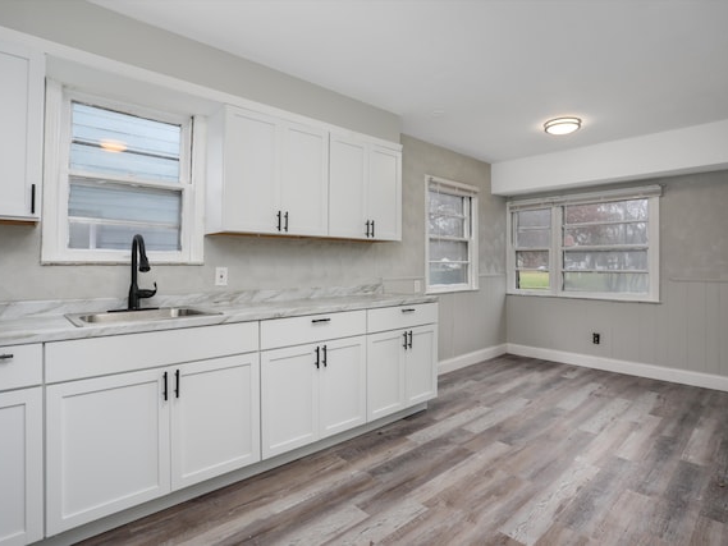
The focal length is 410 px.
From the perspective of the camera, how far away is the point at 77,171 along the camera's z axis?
232 centimetres

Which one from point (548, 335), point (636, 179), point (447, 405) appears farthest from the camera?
point (548, 335)

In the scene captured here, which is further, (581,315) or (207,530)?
(581,315)

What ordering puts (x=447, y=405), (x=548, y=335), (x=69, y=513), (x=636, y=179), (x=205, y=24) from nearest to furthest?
(x=69, y=513) < (x=205, y=24) < (x=447, y=405) < (x=636, y=179) < (x=548, y=335)

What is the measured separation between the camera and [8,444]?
1623 millimetres

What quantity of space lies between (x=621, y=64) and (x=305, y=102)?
2.16 m

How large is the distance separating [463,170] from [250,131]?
2937 mm

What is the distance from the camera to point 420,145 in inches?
168

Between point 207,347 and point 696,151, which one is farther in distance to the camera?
point 696,151

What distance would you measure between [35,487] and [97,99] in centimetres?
202

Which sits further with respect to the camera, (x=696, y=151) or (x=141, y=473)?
(x=696, y=151)

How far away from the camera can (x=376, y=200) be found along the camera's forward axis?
336cm

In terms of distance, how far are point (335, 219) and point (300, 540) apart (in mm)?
2031

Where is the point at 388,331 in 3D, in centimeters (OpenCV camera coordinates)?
(18, 43, 302)

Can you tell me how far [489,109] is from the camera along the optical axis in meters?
3.47

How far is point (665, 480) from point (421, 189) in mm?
3072

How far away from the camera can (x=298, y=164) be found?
2.87 meters

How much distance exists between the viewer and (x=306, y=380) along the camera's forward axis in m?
2.53

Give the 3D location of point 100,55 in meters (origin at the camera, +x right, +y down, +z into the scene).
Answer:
(-1.37, -1.13, 2.15)

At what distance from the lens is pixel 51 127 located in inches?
87.8

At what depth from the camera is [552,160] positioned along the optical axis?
15.5 feet

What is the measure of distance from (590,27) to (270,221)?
7.22 ft

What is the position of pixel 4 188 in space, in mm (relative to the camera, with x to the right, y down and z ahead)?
(-1602, -377, 1861)
